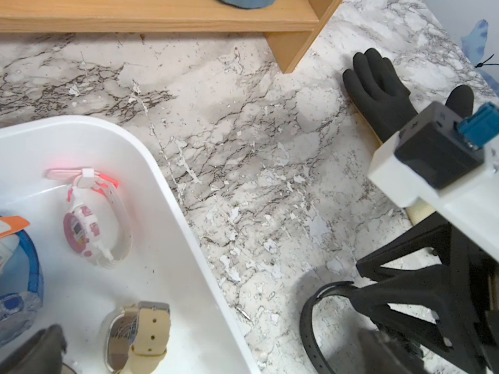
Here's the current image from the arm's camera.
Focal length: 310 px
Input: From the camera, how far is the black strap, in meters?
Output: 0.252 metres.
Input: Work out how far left or right the black strap is from the claw. [meters]
Output: 0.105 metres right.
